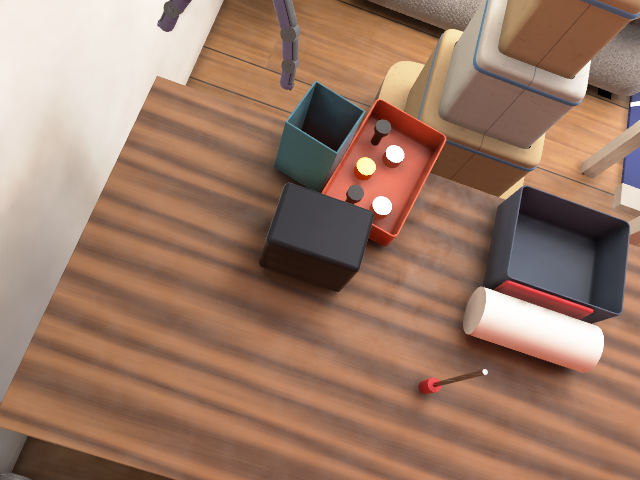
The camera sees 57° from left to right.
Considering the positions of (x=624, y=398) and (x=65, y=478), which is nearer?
(x=624, y=398)

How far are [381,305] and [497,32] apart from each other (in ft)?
2.345

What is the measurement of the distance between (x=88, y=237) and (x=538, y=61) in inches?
38.50

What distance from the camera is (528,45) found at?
123.0cm

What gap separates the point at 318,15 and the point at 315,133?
1265 mm

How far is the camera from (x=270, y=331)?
35.67 inches

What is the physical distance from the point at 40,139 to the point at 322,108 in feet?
1.601

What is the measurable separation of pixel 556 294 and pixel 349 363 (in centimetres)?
34.1

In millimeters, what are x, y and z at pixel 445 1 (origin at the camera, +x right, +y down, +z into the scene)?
(432, -820, 2020)

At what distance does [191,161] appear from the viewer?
0.973 metres

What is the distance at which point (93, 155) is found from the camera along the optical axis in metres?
1.288

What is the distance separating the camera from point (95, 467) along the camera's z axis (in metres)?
1.513

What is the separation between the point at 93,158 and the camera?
1294 millimetres

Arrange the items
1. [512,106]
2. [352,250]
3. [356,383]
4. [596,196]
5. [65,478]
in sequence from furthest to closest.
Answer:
[596,196] > [65,478] > [512,106] > [356,383] > [352,250]

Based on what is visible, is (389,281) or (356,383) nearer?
(356,383)

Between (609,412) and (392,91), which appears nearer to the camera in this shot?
(609,412)

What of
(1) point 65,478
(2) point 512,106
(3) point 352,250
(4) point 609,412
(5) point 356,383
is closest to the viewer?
(3) point 352,250

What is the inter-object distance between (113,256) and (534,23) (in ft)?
3.007

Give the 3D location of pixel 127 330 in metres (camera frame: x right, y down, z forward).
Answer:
(-0.284, 0.134, 0.867)

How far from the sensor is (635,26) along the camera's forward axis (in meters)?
2.083

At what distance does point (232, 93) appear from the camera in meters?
1.943

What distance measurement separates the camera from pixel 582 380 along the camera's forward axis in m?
0.977

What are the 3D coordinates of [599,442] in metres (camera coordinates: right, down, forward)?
(0.451, 0.327, 0.947)
